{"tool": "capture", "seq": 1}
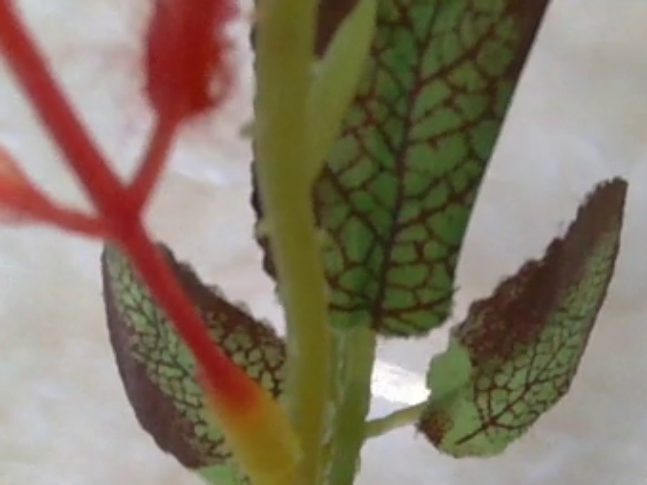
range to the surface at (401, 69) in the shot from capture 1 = 2.5 inches.
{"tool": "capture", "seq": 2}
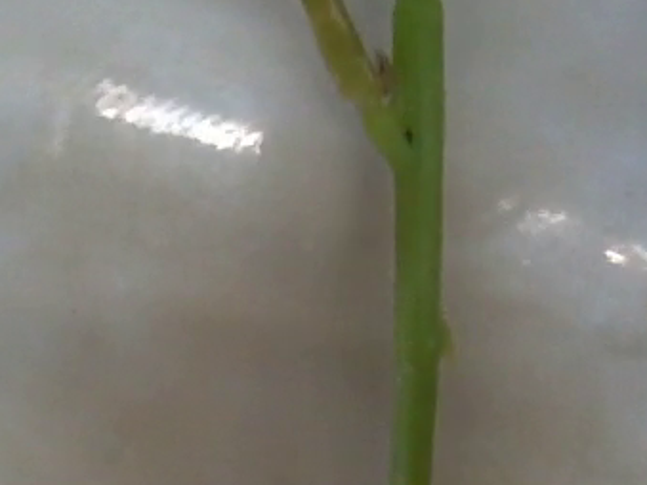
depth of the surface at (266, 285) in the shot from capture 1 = 9.3 inches.
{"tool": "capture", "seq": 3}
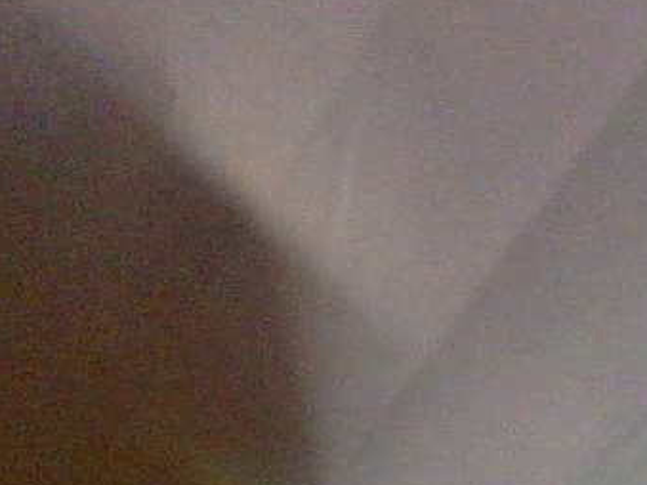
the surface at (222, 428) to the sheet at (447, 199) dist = 1.4 inches.
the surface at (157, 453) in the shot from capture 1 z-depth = 9.4 inches.
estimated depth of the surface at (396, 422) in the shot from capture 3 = 3.8 inches.
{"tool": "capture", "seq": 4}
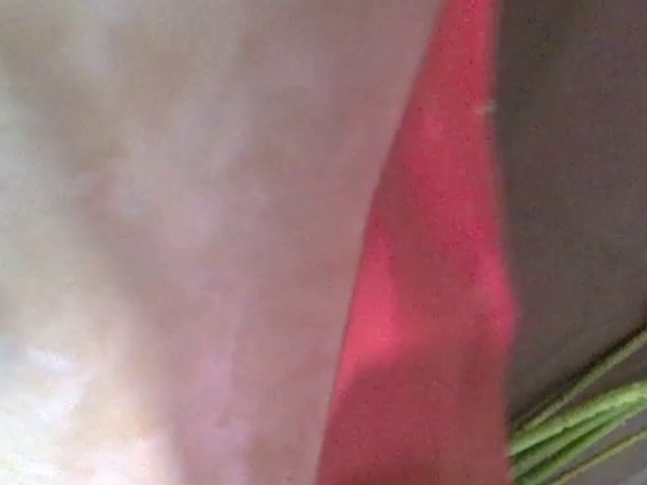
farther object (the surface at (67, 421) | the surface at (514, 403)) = The surface at (514, 403).
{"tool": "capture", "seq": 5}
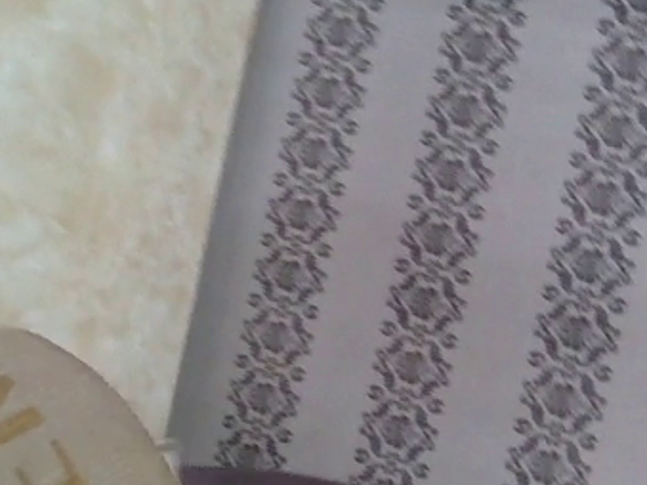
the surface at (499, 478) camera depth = 25.4 inches.
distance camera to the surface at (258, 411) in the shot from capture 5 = 27.8 inches.
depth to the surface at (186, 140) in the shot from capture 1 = 9.8 inches.
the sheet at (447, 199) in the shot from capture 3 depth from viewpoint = 3.2 inches.
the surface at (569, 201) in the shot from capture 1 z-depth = 8.3 inches.
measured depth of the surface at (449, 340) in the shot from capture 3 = 3.7 inches.
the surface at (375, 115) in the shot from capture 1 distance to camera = 2.5 inches.
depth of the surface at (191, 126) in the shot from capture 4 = 4.2 inches.
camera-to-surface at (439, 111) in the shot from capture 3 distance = 2.9 inches.
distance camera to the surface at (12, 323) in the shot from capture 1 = 10.4 inches.
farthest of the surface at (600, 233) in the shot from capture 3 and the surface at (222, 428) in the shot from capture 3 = The surface at (600, 233) in the shot from capture 3.
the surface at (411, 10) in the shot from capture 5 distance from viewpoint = 28.8 inches.
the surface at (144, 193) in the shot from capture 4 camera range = 4.3 inches.
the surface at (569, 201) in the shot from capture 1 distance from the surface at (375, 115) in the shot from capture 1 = 6.3 inches.
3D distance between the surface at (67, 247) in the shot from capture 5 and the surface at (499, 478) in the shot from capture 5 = 16.2 inches.
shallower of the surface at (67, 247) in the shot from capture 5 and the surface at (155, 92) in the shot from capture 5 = The surface at (67, 247) in the shot from capture 5.
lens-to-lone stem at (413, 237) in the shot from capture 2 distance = 3.3 inches.
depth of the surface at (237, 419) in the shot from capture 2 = 3.6 inches.
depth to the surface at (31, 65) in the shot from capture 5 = 17.1 inches.
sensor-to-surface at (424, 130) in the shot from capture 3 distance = 3.0 inches.
